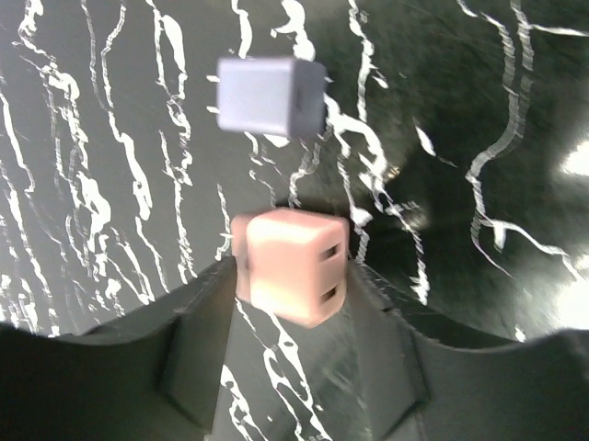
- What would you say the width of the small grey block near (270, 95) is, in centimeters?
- approx. 2.7cm
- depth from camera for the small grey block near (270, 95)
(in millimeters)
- approx. 128mm
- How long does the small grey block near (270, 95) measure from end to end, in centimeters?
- approx. 4.2cm
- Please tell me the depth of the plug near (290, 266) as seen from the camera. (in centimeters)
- approx. 13.6cm
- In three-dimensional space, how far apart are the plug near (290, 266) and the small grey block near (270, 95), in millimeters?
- approx. 63mm
